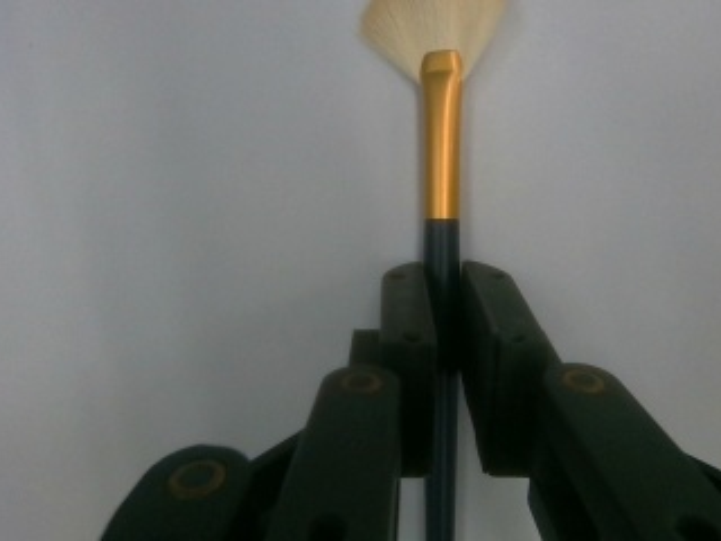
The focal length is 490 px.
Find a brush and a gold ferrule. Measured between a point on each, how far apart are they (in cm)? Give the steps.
Brush: at (431, 34), depth: about 10.7 cm
Gold ferrule: at (440, 71), depth: about 10.1 cm
Gap in the image plane: about 1.0 cm
Depth gap = 10.7 - 10.1 = 0.6 cm
Straight-line distance = sqrt(gap in the image plane^2 + depth gap^2) = sqrt(1.0^2 + 0.6^2) = 1.2 cm
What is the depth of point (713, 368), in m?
0.113
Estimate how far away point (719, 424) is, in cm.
11.3
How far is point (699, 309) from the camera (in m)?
0.112
